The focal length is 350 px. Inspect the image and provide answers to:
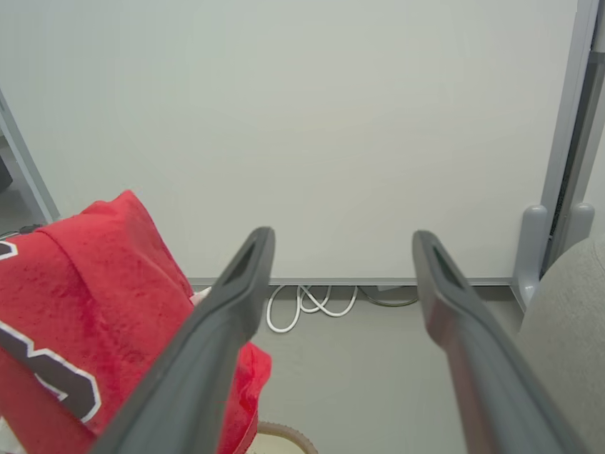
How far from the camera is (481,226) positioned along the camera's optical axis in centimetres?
60.9

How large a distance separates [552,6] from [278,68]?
1.305 feet

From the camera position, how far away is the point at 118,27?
0.56m

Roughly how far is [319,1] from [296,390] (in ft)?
2.03

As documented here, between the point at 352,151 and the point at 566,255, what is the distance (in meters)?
0.35

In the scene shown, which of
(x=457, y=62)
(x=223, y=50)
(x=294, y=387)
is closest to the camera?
(x=457, y=62)

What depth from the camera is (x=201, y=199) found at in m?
0.70

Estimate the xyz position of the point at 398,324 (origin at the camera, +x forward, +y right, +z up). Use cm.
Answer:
(70.7, 19.8, -20.2)

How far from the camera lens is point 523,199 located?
567 mm

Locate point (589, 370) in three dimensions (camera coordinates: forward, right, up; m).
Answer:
(0.255, 0.233, -0.118)

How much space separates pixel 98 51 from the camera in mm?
592

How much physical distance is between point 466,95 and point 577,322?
1.183 ft

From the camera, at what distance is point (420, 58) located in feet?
1.61

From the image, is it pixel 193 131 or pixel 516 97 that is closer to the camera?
pixel 516 97

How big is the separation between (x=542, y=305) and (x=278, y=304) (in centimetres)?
56.3

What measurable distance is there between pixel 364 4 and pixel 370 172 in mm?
253

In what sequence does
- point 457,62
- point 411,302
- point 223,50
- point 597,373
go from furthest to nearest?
point 411,302 → point 223,50 → point 457,62 → point 597,373

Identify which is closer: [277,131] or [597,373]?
[597,373]

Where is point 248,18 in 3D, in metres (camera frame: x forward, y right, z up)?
(0.516, -0.080, 0.306)

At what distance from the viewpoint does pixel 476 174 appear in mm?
561

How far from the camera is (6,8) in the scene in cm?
58.8

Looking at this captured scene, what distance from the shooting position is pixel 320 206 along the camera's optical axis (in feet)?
2.15
